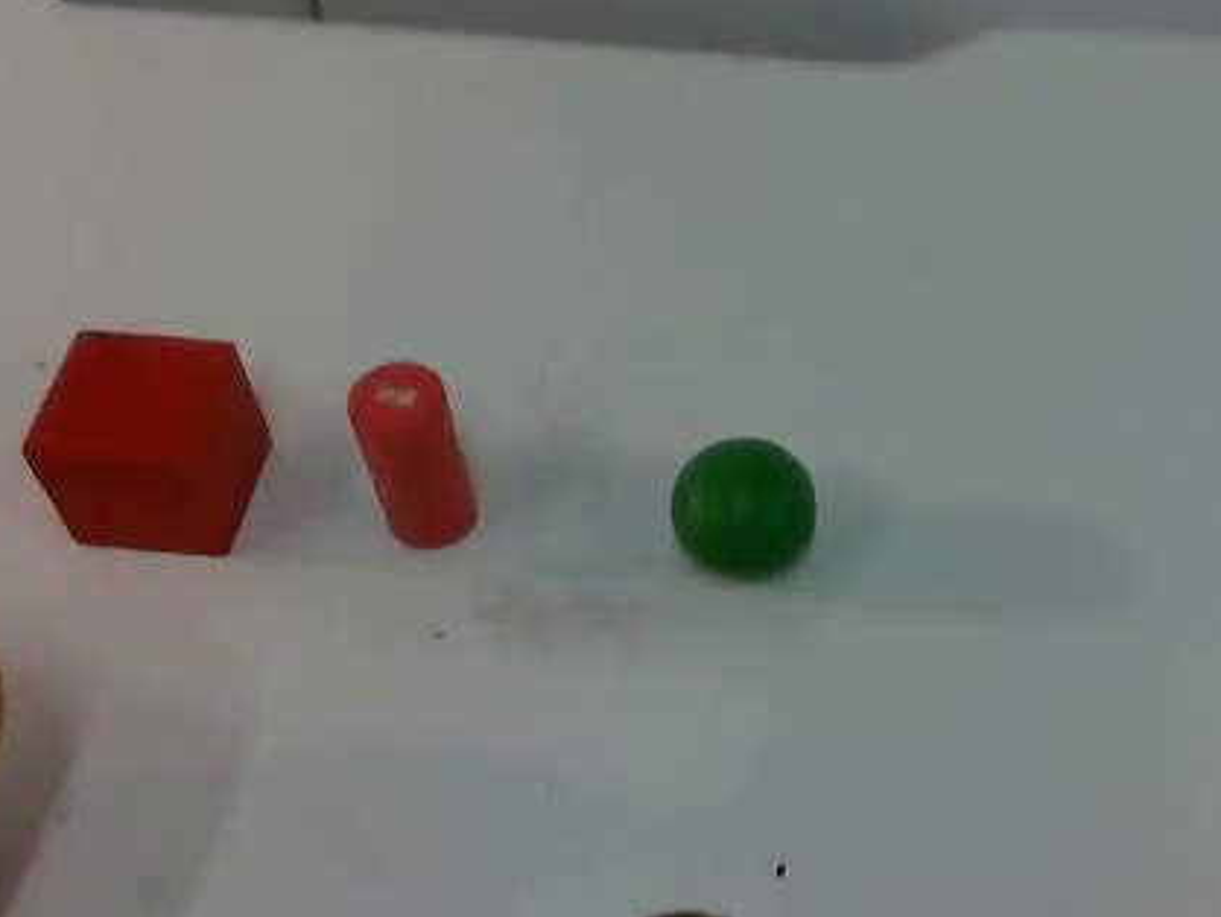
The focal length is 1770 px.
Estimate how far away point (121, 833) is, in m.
0.506
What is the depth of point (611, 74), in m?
0.707
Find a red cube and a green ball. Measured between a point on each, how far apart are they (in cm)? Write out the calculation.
Red cube: at (150, 436), depth ≈ 52.9 cm
Green ball: at (746, 489), depth ≈ 53.0 cm
Offset in the image plane ≈ 17.6 cm
Depth offset = 53.0 - 52.9 = 0.1 cm
Distance = √(offset in the image plane² + depth offset²) = √(17.6² + 0.1²) = 17.6 cm
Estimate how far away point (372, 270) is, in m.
0.641
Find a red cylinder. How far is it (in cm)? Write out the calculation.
Position in the image: (395, 401)
Opposite edges: (370, 467), (457, 443)
Apparent size = √((457 - 370)² + (467 - 443)²) = 90 px
True size ≈ 2.7 cm
Depth = focal length × true size / apparent size = 1770 × 2.7 / 90 = 53.1 cm
